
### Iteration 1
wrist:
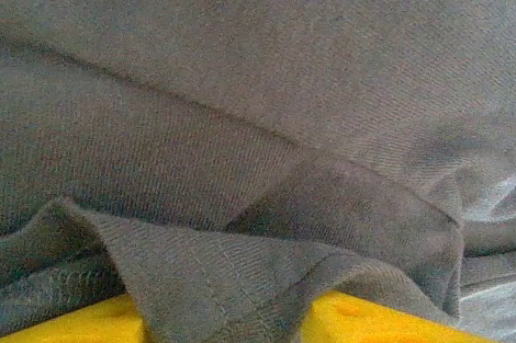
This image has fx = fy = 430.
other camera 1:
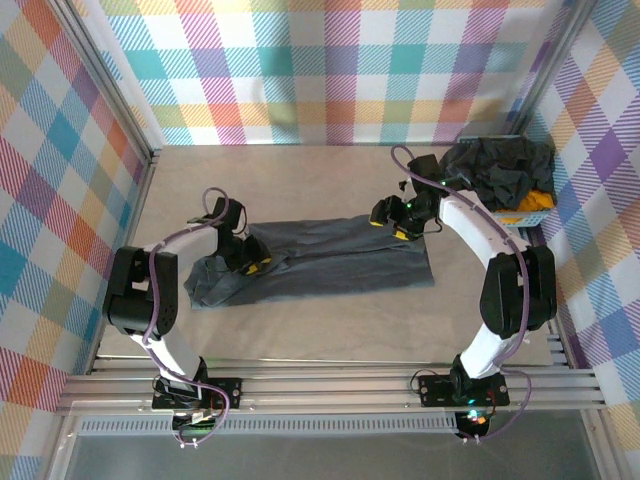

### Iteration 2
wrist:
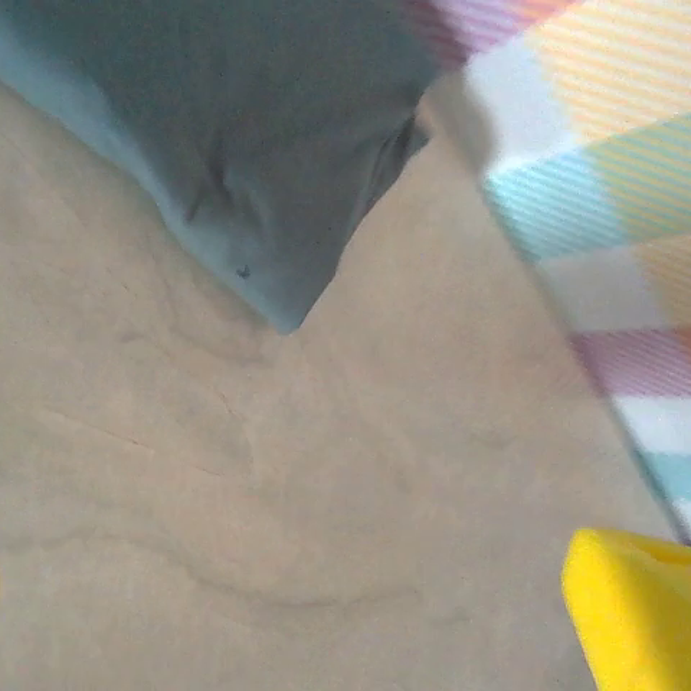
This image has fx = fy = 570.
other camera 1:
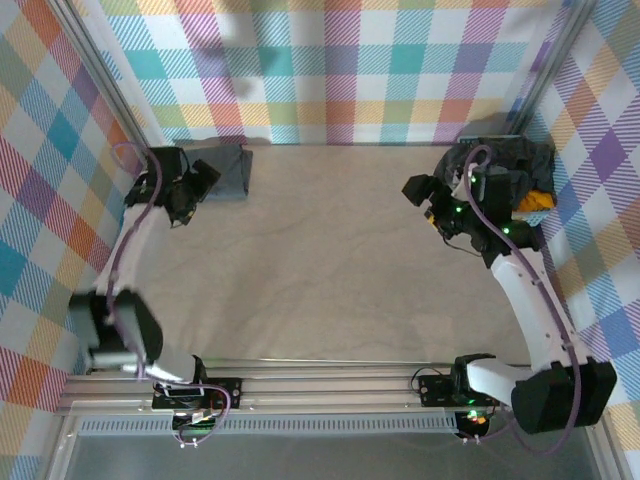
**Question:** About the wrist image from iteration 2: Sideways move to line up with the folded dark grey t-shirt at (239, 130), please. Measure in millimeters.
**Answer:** 17 mm left

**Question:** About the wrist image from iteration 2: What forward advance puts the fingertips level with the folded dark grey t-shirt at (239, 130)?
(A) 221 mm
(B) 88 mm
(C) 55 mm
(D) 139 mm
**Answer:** (A) 221 mm

